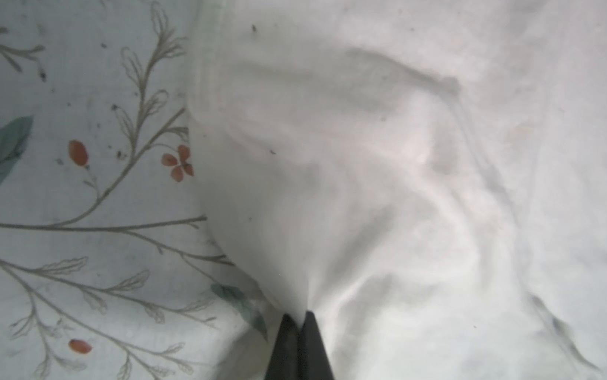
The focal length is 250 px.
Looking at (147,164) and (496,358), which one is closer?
(147,164)

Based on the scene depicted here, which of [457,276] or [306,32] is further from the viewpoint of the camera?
[457,276]

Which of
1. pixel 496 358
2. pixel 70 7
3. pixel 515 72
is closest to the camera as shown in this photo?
pixel 70 7

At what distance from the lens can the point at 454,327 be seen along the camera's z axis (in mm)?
119

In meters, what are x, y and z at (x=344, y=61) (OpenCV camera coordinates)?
(0.014, -0.042, 0.088)

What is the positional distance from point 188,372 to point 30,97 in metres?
0.113

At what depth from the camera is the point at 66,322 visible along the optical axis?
0.316ft

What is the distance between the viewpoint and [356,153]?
94 mm

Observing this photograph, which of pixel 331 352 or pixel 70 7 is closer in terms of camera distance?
pixel 70 7

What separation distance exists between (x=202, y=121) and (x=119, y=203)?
4.1cm

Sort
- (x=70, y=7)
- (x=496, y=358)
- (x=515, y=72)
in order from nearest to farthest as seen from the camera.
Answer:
(x=70, y=7) < (x=515, y=72) < (x=496, y=358)

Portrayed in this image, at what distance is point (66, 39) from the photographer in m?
0.076

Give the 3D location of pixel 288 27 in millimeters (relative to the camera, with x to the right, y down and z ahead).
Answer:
(-5, -52, 84)

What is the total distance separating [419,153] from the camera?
97 mm

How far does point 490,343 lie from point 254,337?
0.114 metres

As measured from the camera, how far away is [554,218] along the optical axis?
0.120m

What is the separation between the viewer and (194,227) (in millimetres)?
96

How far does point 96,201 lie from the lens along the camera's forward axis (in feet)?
0.290

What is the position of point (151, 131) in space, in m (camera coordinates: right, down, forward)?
(-0.054, -0.019, 0.086)

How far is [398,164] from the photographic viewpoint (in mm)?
97

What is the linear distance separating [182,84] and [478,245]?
0.431 feet

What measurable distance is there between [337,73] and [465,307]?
112 mm

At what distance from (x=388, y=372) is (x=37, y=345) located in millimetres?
147
